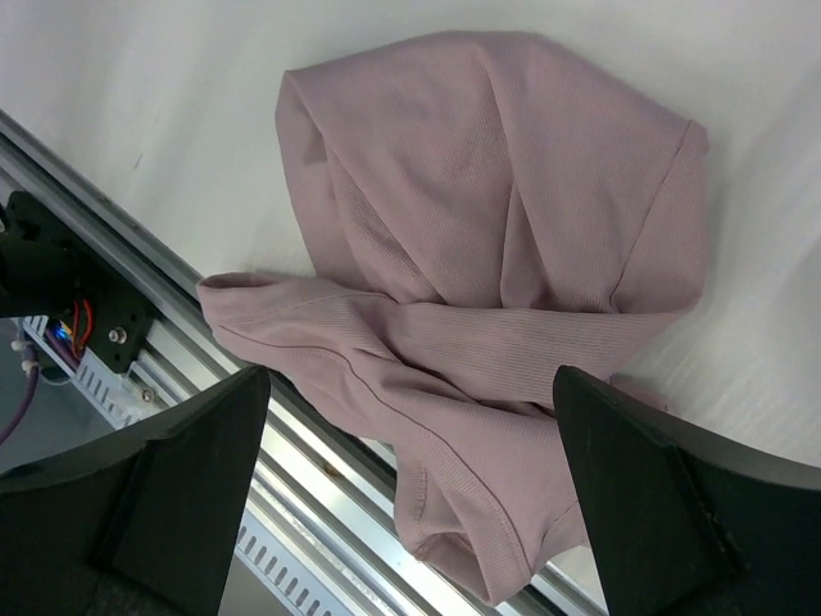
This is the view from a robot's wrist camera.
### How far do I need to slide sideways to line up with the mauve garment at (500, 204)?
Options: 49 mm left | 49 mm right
49 mm right

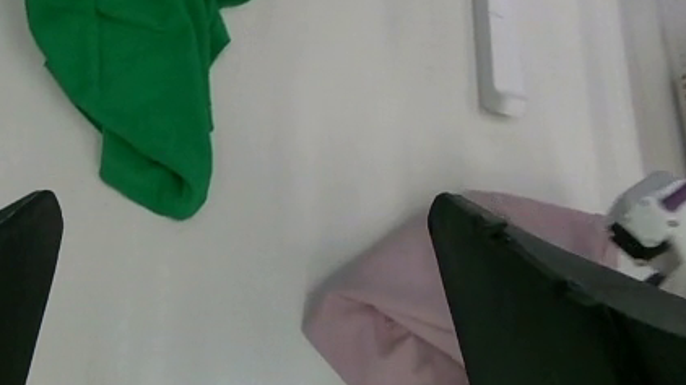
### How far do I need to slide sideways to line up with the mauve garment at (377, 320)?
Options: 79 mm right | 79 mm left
79 mm right

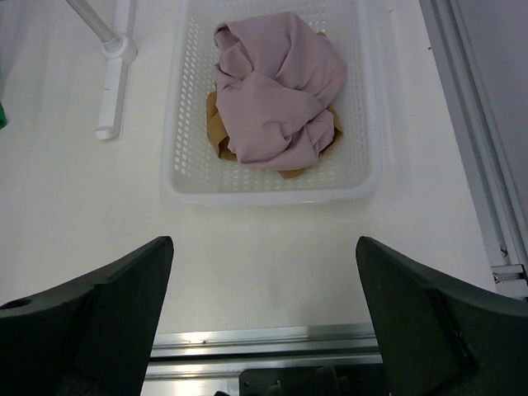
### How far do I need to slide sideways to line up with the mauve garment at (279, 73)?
18 mm right

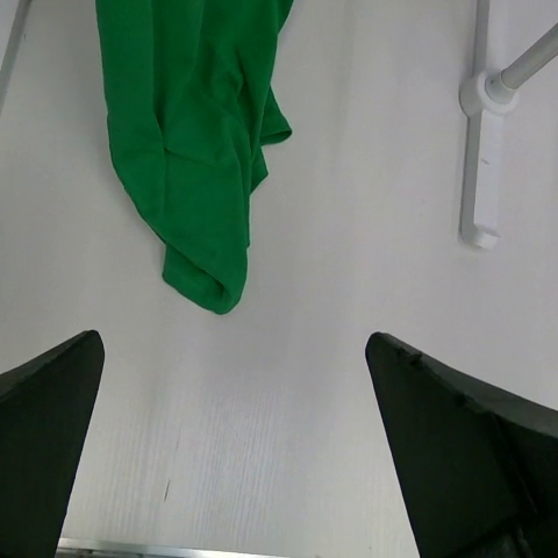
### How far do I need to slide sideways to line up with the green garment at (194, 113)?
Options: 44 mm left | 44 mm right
44 mm left

